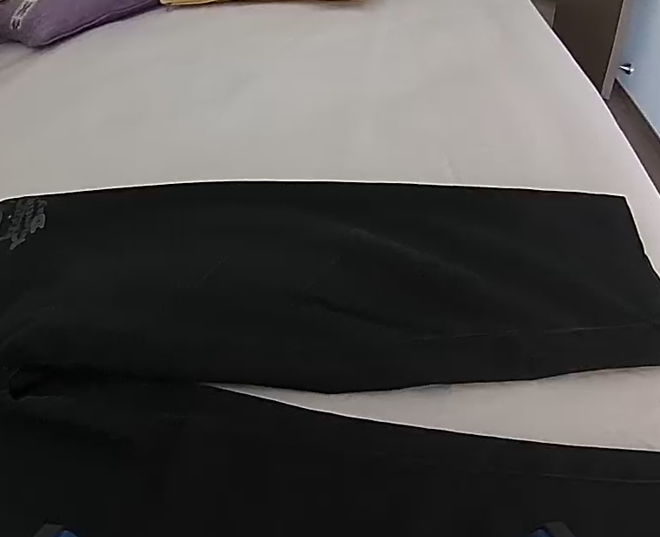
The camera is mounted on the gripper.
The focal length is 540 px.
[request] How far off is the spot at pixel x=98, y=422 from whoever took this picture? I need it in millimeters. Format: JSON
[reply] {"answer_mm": 291}
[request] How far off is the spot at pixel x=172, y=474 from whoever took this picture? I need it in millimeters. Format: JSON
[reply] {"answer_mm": 268}
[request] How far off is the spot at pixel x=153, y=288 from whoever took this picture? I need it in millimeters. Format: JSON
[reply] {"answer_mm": 348}
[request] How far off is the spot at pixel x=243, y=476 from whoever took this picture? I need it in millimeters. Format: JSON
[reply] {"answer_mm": 268}
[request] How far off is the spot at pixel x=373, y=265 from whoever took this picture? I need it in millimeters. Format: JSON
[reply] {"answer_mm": 363}
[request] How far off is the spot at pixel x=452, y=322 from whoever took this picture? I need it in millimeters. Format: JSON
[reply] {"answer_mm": 333}
